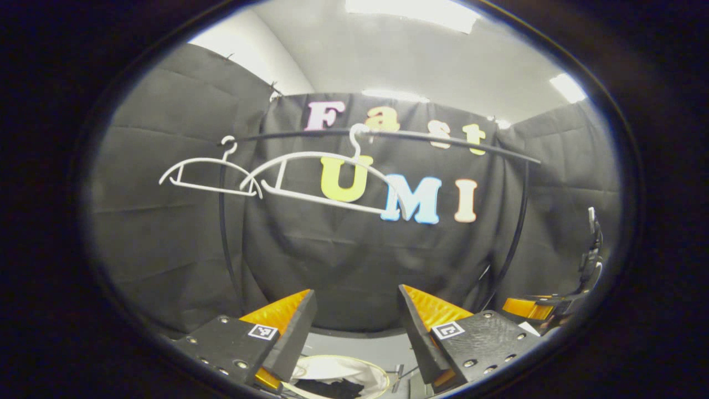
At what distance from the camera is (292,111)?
3.351 ft

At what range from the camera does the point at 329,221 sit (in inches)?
37.10

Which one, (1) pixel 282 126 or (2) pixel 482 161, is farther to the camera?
(1) pixel 282 126

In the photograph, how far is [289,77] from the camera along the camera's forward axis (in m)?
1.479

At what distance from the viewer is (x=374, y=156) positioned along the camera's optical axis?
3.125 feet

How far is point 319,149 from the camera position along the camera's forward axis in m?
1.006

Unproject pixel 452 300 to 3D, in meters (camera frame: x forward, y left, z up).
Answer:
(0.774, -0.583, -0.660)

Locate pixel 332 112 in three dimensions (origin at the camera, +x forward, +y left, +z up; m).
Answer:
(1.013, 0.142, 0.658)

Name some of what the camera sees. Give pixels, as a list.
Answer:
- black rail [388,134]
- dark garment [327,388]
- white laundry hamper [354,374]

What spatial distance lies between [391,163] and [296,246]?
2.484 ft

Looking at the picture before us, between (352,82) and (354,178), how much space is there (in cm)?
210.5

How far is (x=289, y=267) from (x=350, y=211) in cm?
54.4

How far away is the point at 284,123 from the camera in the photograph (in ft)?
3.391

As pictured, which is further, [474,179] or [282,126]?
[282,126]

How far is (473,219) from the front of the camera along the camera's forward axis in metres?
0.778

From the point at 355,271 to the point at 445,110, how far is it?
3.884ft

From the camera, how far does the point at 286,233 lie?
38.03 inches
